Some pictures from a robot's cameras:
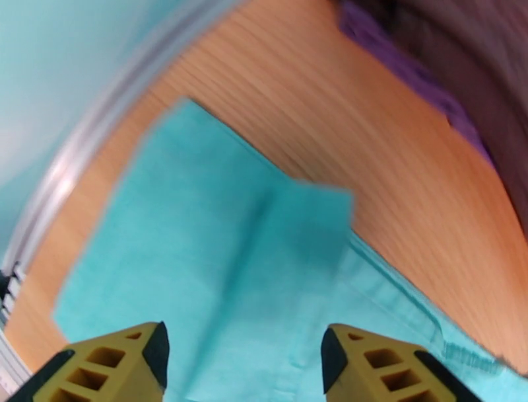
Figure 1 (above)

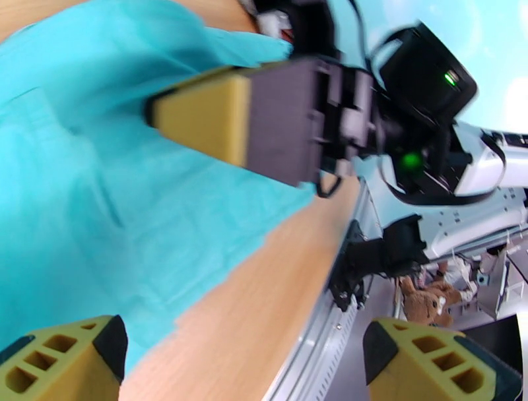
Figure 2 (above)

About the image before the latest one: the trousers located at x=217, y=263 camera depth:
0.142 m.
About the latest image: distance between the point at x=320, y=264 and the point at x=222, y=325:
0.201 m.
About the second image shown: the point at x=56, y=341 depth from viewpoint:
0.062 m.
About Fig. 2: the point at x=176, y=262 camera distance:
0.192 m.
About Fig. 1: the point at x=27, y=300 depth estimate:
0.157 m.
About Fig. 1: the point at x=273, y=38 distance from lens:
0.137 m.
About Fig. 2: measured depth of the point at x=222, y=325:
0.215 m.
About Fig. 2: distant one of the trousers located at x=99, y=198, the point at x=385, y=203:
The point at x=385, y=203.
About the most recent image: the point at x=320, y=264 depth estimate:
0.373 m.
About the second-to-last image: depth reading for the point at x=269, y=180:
0.141 m.
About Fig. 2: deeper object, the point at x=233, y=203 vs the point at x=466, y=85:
The point at x=233, y=203.
